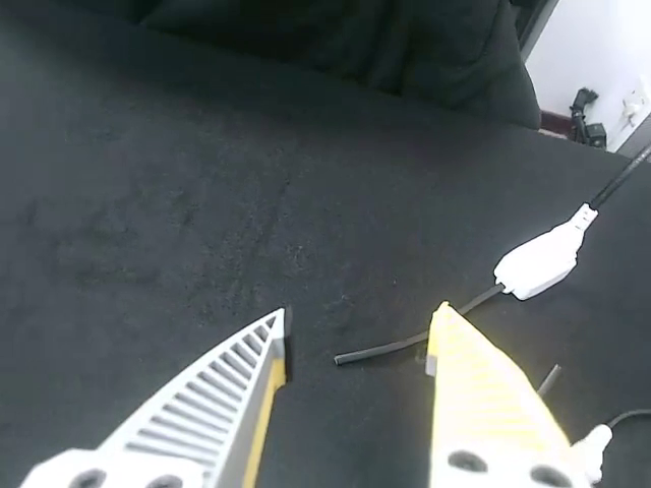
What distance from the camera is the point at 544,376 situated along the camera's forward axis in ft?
0.909

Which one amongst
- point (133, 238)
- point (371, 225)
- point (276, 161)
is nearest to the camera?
point (133, 238)

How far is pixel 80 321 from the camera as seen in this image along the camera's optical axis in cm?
25.9

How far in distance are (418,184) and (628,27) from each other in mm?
1220

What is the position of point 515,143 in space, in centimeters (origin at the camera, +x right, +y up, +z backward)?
(18.1, 8.5, -41.9)

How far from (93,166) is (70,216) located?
0.152 ft

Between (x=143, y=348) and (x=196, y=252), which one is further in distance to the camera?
(x=196, y=252)

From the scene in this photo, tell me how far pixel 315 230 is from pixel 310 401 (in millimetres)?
118

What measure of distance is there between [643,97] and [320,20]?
3.747 ft

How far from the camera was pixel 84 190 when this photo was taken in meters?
0.315

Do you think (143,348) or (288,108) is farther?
(288,108)

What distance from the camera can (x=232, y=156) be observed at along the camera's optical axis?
35.5 centimetres

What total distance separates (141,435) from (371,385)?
19.5 cm

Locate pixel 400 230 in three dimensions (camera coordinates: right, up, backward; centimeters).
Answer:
(6.2, 0.6, -33.2)

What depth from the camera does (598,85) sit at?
130.9 cm

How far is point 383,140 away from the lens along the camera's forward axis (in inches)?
15.51

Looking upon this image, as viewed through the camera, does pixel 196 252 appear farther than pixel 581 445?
Yes

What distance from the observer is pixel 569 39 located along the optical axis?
1312 mm

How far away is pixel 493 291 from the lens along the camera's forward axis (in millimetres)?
304

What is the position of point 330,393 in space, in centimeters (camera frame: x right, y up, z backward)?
(0.9, -8.5, -25.2)

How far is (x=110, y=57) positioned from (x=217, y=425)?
1.356 ft

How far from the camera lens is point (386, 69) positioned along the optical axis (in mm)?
431

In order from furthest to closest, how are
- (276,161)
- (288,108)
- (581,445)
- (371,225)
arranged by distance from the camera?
(288,108), (276,161), (371,225), (581,445)
